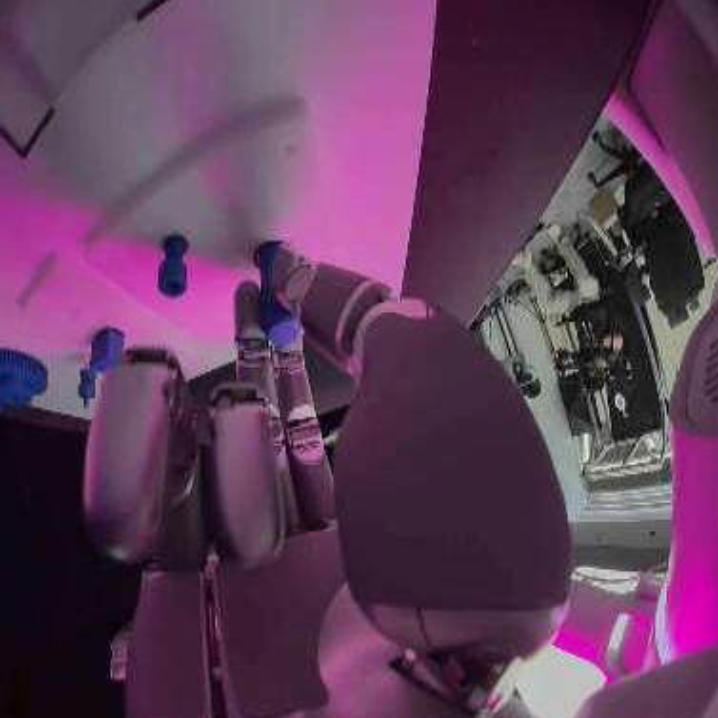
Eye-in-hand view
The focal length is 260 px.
> What's the distance to pixel (x=119, y=345) from the camera position?
A. 116 mm
B. 55 mm
A. 116 mm
> Is the distance from the camera to pixel (x=444, y=294) smaller than the distance from the camera to pixel (x=370, y=265)?
A. No
B. Yes
A. No
> Is pixel (x=406, y=235) nearer the camera than pixel (x=402, y=126), or is it the reverse?
A. pixel (x=406, y=235)
B. pixel (x=402, y=126)
B. pixel (x=402, y=126)
> If I'm looking through this camera, how far away is pixel (x=528, y=147)?
A. 35 mm
B. 121 mm
C. 65 mm
B. 121 mm
> Work out how far pixel (x=442, y=288) is from the camera's viewpoint.
A. 412 mm
B. 248 mm
C. 684 mm
D. 149 mm
B. 248 mm
